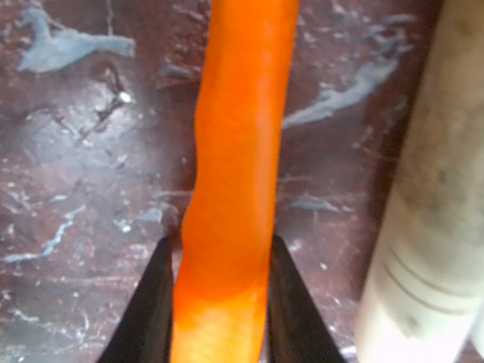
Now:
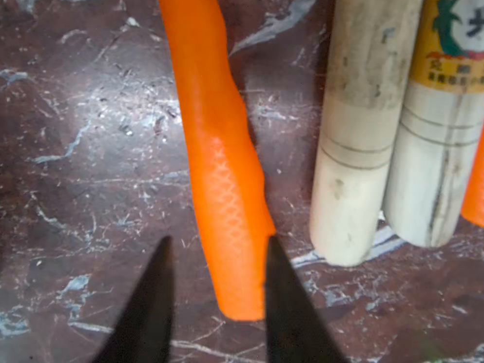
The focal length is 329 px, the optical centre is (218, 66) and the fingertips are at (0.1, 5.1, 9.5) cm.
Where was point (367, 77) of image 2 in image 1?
[479, 206]
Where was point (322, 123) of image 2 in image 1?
[386, 223]
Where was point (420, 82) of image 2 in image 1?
out of view
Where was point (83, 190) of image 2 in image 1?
[70, 289]
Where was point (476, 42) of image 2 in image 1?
out of view
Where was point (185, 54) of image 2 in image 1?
[222, 158]
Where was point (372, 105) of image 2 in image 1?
[482, 241]
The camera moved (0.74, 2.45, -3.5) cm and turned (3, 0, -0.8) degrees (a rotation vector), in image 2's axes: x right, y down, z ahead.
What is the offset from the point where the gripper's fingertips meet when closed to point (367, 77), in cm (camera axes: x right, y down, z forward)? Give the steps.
Match in image 1: (479, 206)
Lens distortion: small
Corrected for the turn = (479, 206) rotated by (-3, 0, 0.8) degrees = (483, 231)
Disparity in y = 231 - 77 = 154 px
Pixels from centre = 231 - 66 = 165 px
Depth = (focal length * move down - pixels from centre * move ahead) / disparity = (329 * 2.45 - 165 * (-3.5)) / 154 = (806.05 - (-577.5)) / 154 = 1383.55 / 154 = 9.0 cm
Right of the camera = (x - centre x) * depth / focal length = (367 - 218) * 9.0 / 329 = 4.1 cm
Down from the camera = (y - centre y) * depth / focal length = (77 - 66) * 9.0 / 329 = 0.3 cm
From the fingertips = (right, down, depth) - fingertips = (4.1, 0.3, 9.0) - (0.1, 5.1, 9.5) = (4.0, -4.8, -0.5) cm
Would the fingertips close on that exact spot? no
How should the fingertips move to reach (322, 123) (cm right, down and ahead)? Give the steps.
Match in image 1: (386, 223)
Lens distortion: small
Corrected for the turn = (386, 223) rotated by (-3, 0, 0.8) degrees = (388, 247)
Disparity in y = 247 - 123 = 124 px
Pixels from centre = 247 - 66 = 181 px
Depth = (focal length * move down - pixels from centre * move ahead) / disparity = (329 * 2.45 - 181 * (-3.5)) / 124 = (806.05 - (-633.5)) / 124 = 1439.55 / 124 = 11.6 cm
Right of the camera = (x - centre x) * depth / focal length = (322 - 218) * 11.6 / 329 = 3.7 cm
Down from the camera = (y - centre y) * depth / focal length = (123 - 66) * 11.6 / 329 = 2.0 cm
From the fingertips = (right, down, depth) - fingertips = (3.7, 2.0, 11.6) - (0.1, 5.1, 9.5) = (3.6, -3.1, 2.1) cm
Would the fingertips close on that exact spot? no
